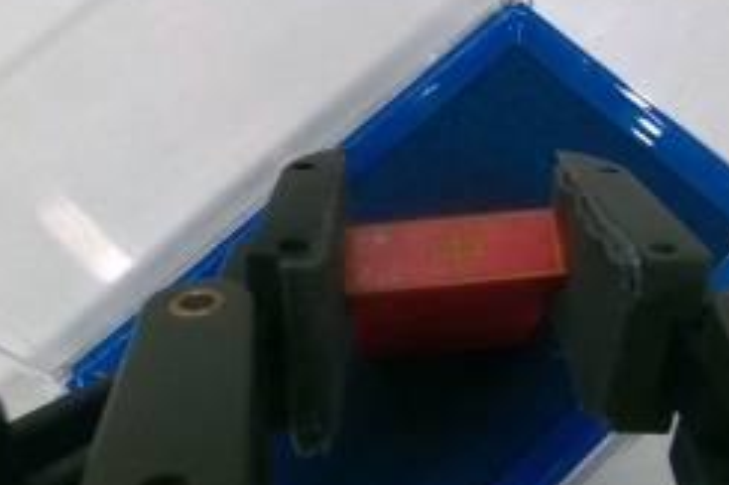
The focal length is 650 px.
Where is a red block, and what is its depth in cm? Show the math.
Pixel: (453, 278)
Edge pixels: (346, 292), (563, 274)
Size in pixels = √((563 − 346)² + (292 − 274)²) = 218 px
Actual size ≈ 3.0 cm
Distance from the camera = focal length × actual size / size in pixels = 650 × 3.0 / 218 = 8.9 cm
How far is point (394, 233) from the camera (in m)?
0.09
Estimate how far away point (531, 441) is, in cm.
12.1
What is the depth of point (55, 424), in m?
0.07
